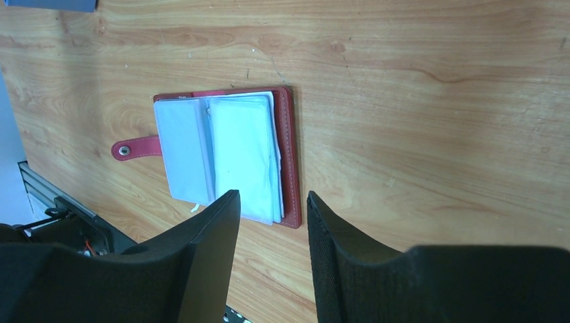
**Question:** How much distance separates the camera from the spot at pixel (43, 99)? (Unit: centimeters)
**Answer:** Roughly 46.4 centimeters

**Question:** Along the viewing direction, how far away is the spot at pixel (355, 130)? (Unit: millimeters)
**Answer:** Roughly 173 millimeters

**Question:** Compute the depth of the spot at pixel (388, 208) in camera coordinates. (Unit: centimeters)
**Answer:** Roughly 17.5 centimeters

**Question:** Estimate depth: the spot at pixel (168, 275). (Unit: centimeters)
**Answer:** Roughly 5.7 centimeters

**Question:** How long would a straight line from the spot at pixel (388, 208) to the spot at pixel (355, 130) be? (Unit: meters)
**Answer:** Roughly 0.051 meters

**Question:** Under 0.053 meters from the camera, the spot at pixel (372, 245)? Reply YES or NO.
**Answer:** NO

